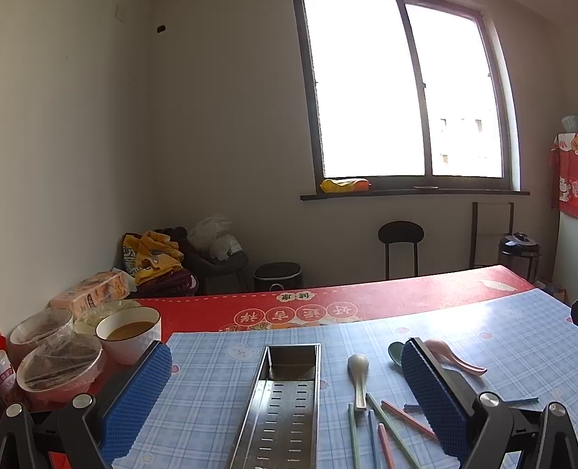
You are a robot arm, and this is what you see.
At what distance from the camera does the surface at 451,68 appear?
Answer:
Estimated at 142.1 cm.
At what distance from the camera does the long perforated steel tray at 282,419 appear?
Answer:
Estimated at 32.8 cm.
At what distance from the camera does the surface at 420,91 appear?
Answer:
Estimated at 144.1 cm.
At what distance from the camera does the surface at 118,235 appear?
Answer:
Estimated at 102.5 cm.
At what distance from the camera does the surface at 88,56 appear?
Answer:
Estimated at 74.8 cm.
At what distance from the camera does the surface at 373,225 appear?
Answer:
Estimated at 146.1 cm.
